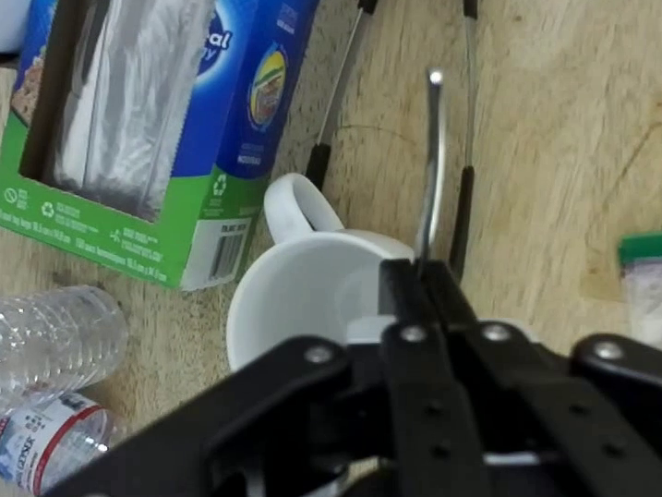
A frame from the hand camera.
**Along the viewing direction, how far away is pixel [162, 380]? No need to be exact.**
About 445 mm.

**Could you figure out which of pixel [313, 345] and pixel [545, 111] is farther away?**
Pixel [545, 111], it's more distant.

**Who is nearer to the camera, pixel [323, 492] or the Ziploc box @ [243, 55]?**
Pixel [323, 492], I think.

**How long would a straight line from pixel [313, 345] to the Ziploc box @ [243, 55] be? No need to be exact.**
roughly 237 mm

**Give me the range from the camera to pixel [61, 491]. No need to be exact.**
The depth is 88 mm.

